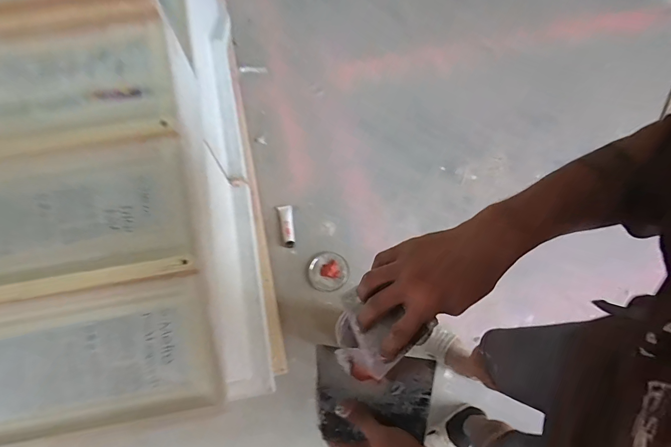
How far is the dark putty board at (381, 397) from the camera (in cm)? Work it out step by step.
Edges: (316, 393), (432, 393)
True span ≈ 13.5 cm
Span in pixels = 432 - 316 = 116 px
Focal length ≈ 360 px
Distance from the camera = focal length × true span / span in pixels = 360 × 13.5 / 116 = 41.9 cm
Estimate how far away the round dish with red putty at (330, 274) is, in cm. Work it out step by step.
Edges: (306, 271), (349, 271)
True span ≈ 16.3 cm
Span in pixels = 349 - 306 = 43 px
Distance from the camera = focal length × true span / span in pixels = 360 × 16.3 / 43 = 136.5 cm
